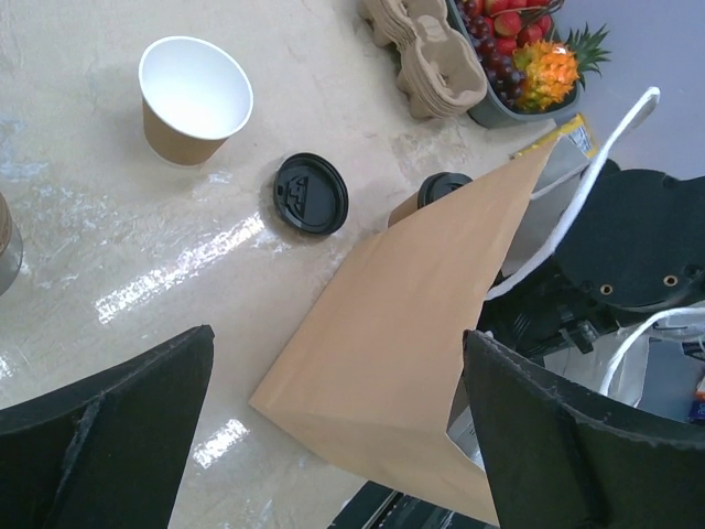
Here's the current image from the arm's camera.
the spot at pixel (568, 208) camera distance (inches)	7.4
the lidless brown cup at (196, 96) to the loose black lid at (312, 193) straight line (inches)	6.3
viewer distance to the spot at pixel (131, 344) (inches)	14.2
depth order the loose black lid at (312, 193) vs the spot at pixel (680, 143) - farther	spot at pixel (680, 143)
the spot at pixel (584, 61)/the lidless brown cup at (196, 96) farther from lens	spot at pixel (584, 61)
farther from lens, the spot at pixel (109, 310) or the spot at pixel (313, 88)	spot at pixel (313, 88)
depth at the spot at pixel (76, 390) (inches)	3.5
